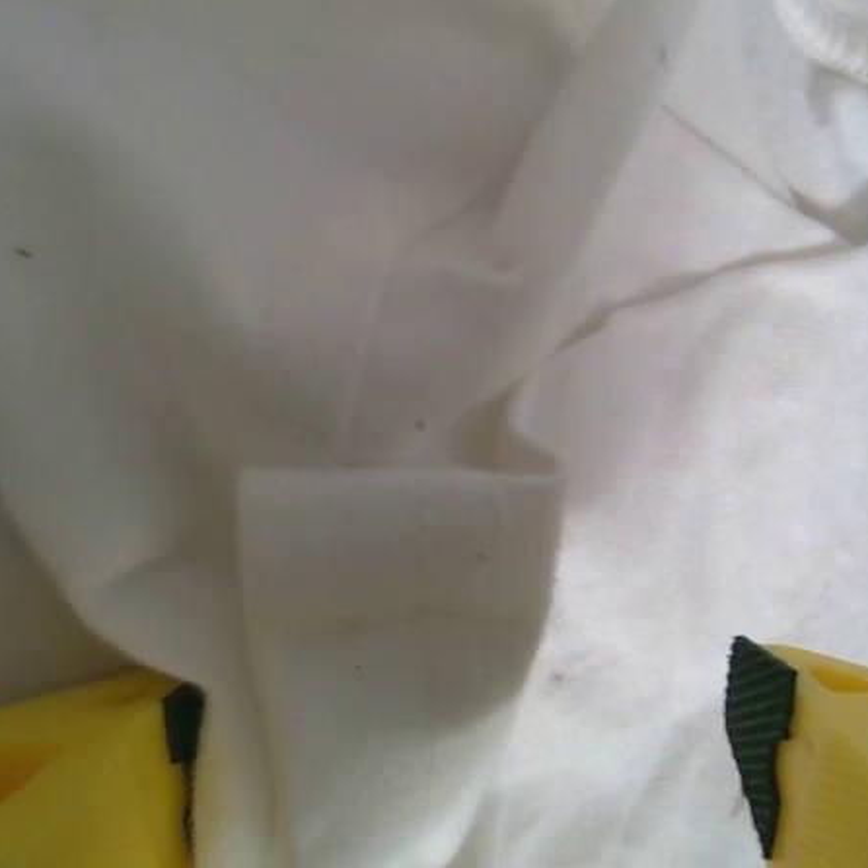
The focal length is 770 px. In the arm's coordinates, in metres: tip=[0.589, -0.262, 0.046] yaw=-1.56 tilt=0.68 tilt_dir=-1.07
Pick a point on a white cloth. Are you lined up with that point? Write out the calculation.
White cloth: pixel (425, 399)
Where the gripper would land if it went straight down: (475, 684)
Error right in the picture: about 0.001 m
Error up in the picture: about 0.034 m
Picture right, in the arm's axes = (cos(yaw), sin(yaw)) = (cos(-1.56), sin(-1.56)) = (0.011, -1.000)
Picture up, in the arm's axes = (-sin(yaw), cos(yaw)) = (1.000, 0.011)
Move = error right * picture right + error up * picture up = 0.001 * (0.011, -1.000) + 0.034 * (1.000, 0.011) = (0.034, -0.001) m
Target = tip + move = (0.589, -0.262) + (0.034, -0.001) = (0.623, -0.263) m
Distance to move = sqrt(0.034^2 + (-0.001)^2) = 0.034 m
Lined up (within 0.02 m)? 0.034 >= 0.02, so no
